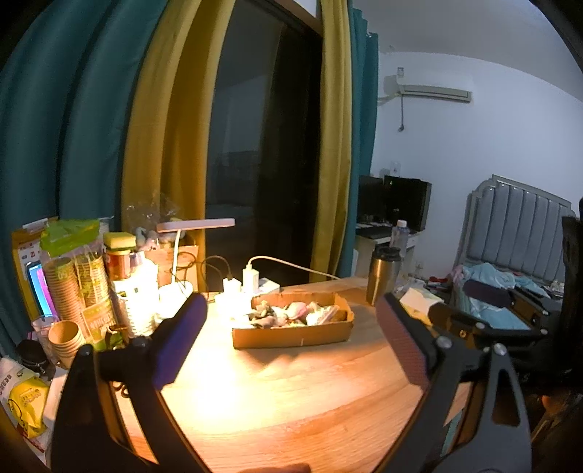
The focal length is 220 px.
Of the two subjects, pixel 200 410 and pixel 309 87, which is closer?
pixel 200 410

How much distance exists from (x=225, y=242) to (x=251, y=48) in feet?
3.749

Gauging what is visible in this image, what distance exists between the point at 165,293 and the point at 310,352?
0.359 meters

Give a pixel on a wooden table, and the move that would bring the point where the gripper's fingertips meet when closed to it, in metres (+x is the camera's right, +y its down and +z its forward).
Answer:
[292, 393], offset (0.004, 0.241, 0.188)

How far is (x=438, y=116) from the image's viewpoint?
64.01 inches

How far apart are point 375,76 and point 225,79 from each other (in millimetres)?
1276

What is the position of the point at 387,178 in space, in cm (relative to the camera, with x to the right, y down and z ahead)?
(91.4, -53.0, 189.3)

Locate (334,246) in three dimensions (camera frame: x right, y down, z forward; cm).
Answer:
(25.4, 6.4, 125.5)

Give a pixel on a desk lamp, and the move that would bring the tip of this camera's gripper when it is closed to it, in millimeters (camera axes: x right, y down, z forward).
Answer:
(195, 226), offset (-158, -50, 221)

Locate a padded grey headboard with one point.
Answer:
(525, 226)

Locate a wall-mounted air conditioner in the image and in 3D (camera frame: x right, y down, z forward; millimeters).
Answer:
(434, 93), at (1439, -1416, 1536)

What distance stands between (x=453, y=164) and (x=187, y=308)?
2.357m

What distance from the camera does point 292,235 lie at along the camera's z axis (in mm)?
1322

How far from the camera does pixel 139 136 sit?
0.464 metres

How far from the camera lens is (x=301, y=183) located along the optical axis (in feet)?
4.235

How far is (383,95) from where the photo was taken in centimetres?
188.5

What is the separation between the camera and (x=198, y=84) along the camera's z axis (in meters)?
0.495

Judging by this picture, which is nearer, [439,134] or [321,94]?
[321,94]

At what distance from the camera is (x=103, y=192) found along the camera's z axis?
47.3 centimetres

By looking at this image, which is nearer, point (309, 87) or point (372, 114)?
point (309, 87)

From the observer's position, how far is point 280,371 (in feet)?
1.212
